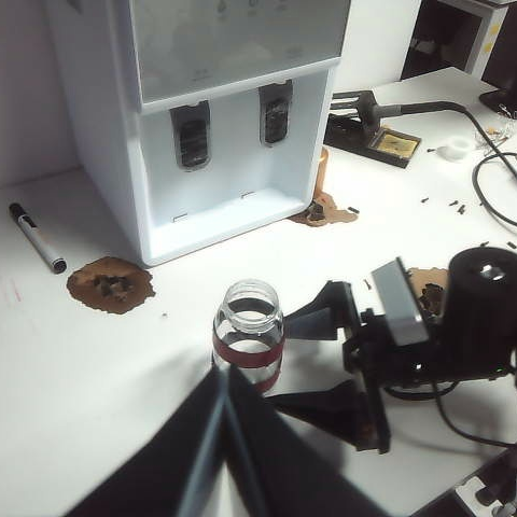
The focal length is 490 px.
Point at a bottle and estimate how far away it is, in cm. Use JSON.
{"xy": [248, 323], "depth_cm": 39.1}
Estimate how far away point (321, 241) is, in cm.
63.5
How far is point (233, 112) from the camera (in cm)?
55.7
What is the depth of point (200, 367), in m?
0.51
